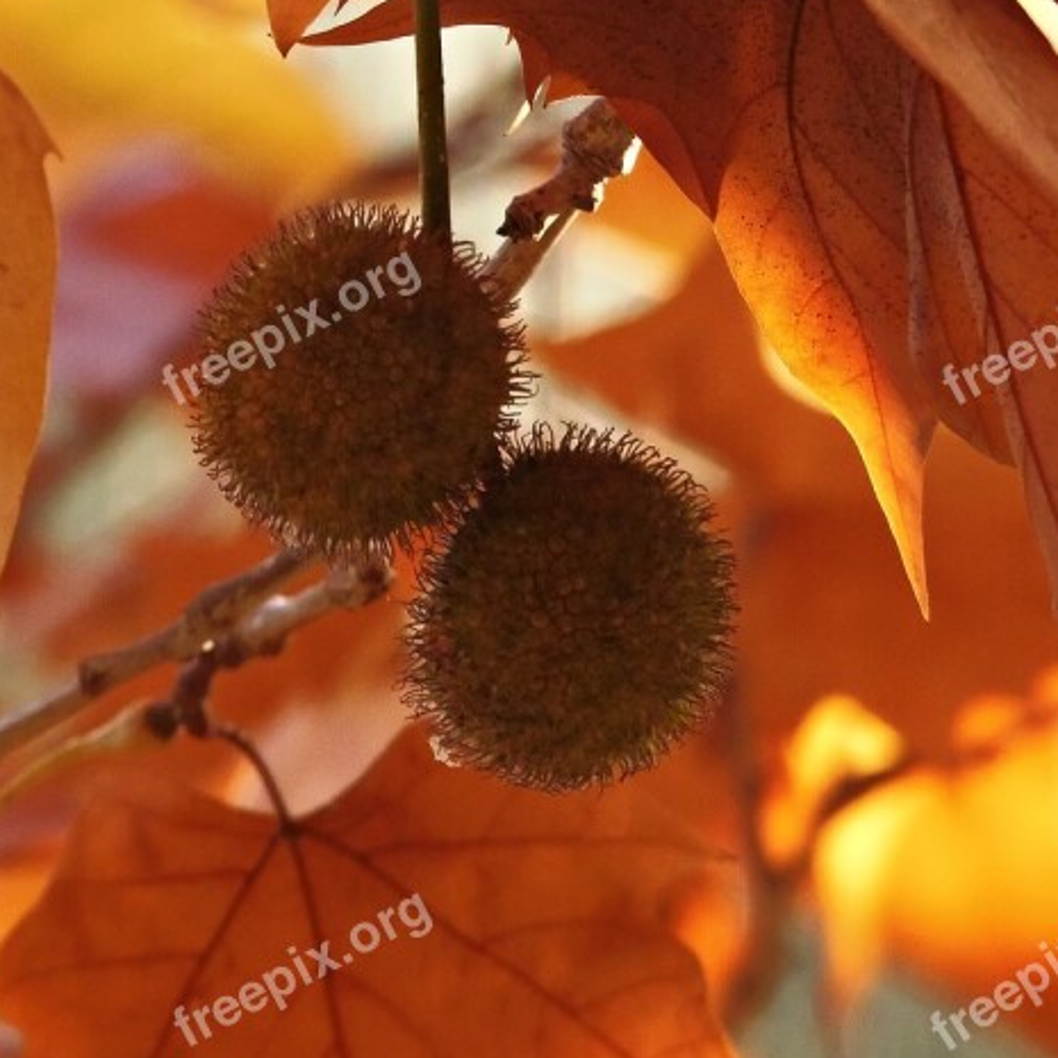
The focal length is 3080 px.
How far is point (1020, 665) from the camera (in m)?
0.369
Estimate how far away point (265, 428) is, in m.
0.246
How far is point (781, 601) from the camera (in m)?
0.383
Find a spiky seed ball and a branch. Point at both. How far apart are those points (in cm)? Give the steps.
Spiky seed ball: pixel (572, 613), depth ≈ 24.8 cm
Branch: pixel (67, 699), depth ≈ 27.3 cm
Gap in the image plane ≈ 4.4 cm
Depth gap = 27.3 - 24.8 = 2.5 cm
Total distance = √(gap in the image plane² + depth gap²) = √(4.4² + 2.5²) = 5.1 cm
